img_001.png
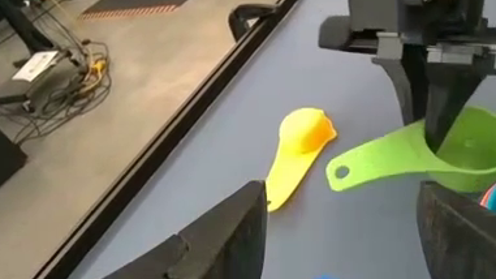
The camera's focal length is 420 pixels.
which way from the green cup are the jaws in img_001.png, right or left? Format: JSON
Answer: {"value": "left"}
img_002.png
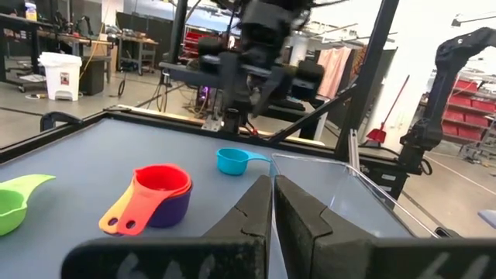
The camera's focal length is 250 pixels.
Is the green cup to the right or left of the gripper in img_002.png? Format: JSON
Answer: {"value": "left"}
